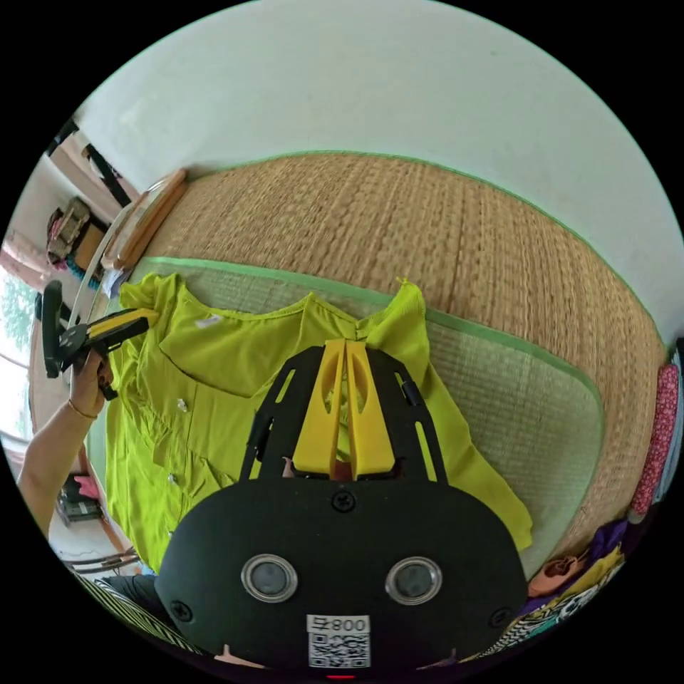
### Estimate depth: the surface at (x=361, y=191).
0.312 m

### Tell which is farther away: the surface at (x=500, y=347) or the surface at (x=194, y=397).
the surface at (x=194, y=397)

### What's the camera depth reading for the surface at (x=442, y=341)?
0.234 m

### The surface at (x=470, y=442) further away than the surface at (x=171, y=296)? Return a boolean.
false

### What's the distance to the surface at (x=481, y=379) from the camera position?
0.214 m

